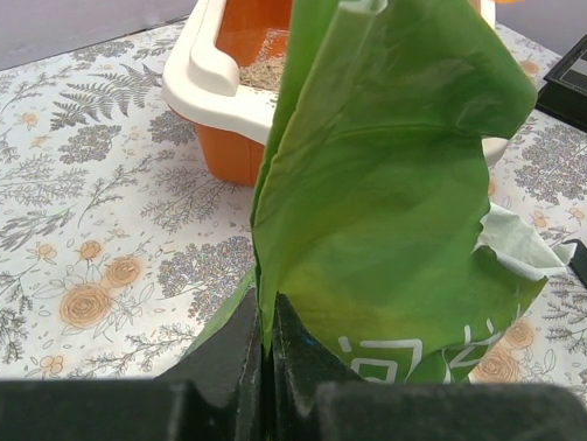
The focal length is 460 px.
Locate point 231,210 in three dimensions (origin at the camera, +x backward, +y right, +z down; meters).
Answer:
(-0.437, -0.059, -0.009)

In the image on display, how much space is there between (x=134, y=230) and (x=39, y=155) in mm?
148

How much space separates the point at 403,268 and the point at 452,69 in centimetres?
6.4

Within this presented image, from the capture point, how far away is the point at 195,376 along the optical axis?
7.8cm

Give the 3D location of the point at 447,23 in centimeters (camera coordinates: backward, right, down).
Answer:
(-11.4, 3.7, -4.7)

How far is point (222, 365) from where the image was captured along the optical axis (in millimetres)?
84

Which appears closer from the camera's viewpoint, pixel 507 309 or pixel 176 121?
pixel 507 309

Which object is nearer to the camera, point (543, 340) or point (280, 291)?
point (280, 291)

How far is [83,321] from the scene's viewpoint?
1.137ft

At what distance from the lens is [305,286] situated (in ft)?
0.48

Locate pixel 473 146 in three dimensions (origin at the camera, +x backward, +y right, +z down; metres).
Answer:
(-0.157, 0.060, -0.025)

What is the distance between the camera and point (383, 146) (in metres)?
0.14

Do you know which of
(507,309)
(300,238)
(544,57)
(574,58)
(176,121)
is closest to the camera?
(300,238)

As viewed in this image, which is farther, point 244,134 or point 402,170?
point 244,134

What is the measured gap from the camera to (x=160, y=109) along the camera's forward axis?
1.734ft

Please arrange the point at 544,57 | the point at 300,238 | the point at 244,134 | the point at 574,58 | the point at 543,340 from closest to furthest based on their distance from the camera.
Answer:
the point at 300,238 < the point at 244,134 < the point at 543,340 < the point at 574,58 < the point at 544,57

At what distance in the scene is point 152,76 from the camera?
22.35 inches

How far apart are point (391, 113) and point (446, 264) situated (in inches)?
2.27

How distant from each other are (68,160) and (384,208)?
0.41 m

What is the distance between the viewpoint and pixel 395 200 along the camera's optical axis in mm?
155

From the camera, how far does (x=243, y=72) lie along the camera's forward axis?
0.54 metres

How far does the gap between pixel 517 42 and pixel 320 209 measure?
70.8cm

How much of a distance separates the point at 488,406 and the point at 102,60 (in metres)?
0.65
